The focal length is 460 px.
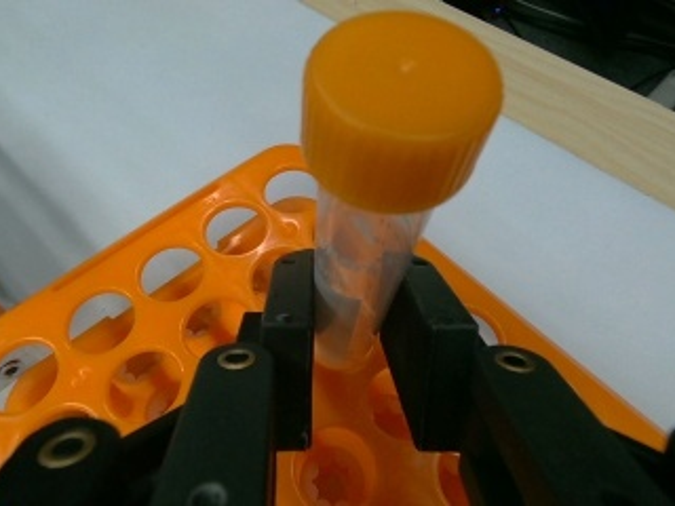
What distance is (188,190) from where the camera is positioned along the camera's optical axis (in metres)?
0.203

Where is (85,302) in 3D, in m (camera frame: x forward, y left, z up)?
(0.119, 0.068, -0.013)

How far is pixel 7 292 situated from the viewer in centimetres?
17.3

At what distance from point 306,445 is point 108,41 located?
277 millimetres

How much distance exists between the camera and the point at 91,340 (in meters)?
0.117

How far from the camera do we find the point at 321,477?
10.3 centimetres

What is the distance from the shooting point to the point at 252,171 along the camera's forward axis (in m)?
0.147

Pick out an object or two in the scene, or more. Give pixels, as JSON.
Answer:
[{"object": "orange rack", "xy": [174, 262]}, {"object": "orange cap", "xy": [384, 159]}]

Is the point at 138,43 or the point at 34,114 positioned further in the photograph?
the point at 138,43

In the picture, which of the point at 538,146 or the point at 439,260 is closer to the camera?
the point at 439,260

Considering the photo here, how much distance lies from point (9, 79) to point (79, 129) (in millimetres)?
66

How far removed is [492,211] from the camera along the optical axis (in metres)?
0.204

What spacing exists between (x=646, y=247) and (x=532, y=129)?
97 mm

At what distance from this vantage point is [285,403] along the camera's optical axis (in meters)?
0.074

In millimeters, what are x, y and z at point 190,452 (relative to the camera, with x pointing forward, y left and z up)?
(50, 16, -22)

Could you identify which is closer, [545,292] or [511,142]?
[545,292]

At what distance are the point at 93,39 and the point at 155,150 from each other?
108 mm

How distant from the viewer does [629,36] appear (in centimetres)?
140.4
